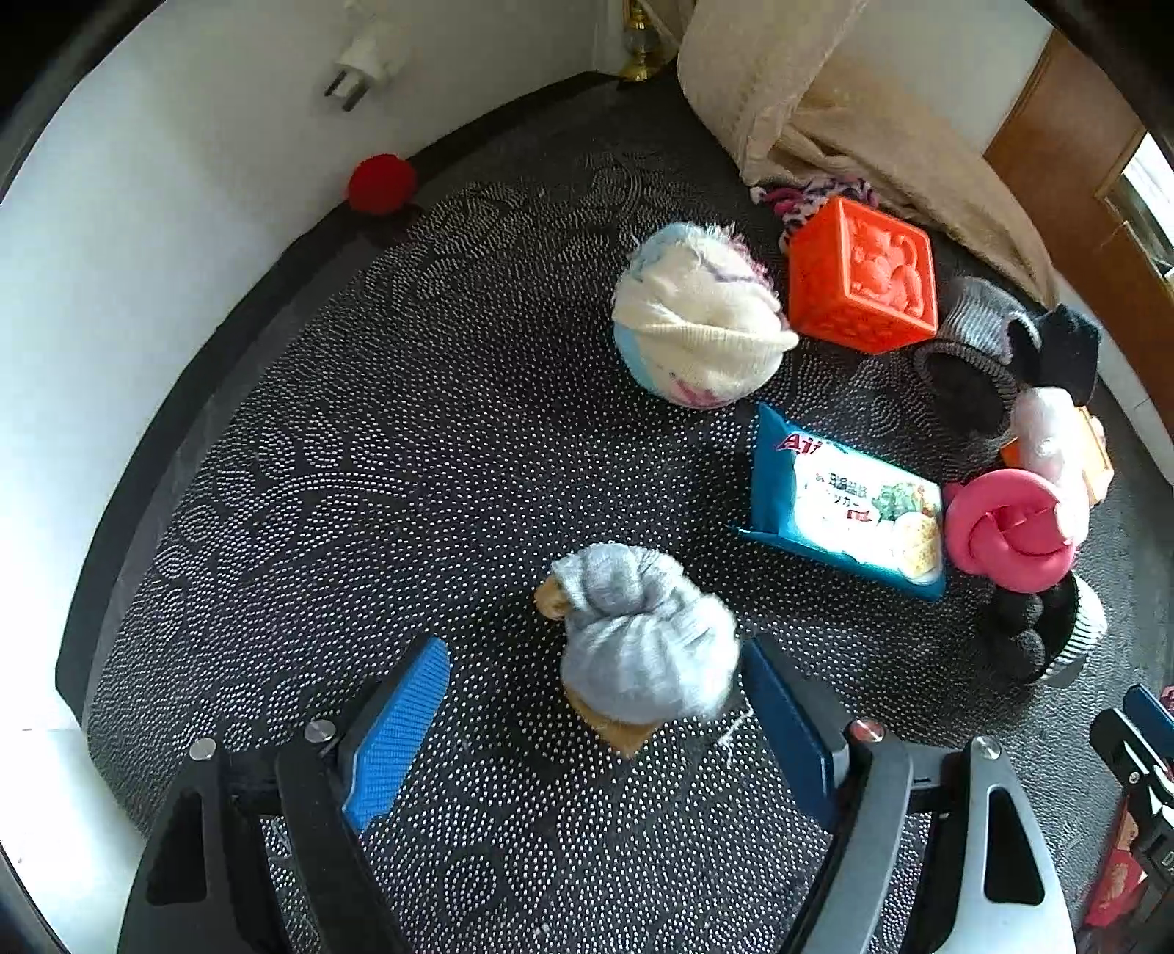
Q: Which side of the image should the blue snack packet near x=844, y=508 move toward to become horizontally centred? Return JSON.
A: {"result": "left"}
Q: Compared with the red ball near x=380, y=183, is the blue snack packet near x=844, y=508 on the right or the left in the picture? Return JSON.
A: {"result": "right"}
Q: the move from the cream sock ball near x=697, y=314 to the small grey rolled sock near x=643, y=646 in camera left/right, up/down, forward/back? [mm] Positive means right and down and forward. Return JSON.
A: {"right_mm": -21, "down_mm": 97, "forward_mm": -24}
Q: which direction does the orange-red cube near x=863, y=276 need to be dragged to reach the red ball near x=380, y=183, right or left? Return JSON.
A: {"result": "left"}
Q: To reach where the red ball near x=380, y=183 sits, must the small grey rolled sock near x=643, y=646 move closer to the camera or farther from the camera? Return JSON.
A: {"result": "farther"}
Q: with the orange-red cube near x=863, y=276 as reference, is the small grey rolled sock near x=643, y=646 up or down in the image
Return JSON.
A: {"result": "down"}
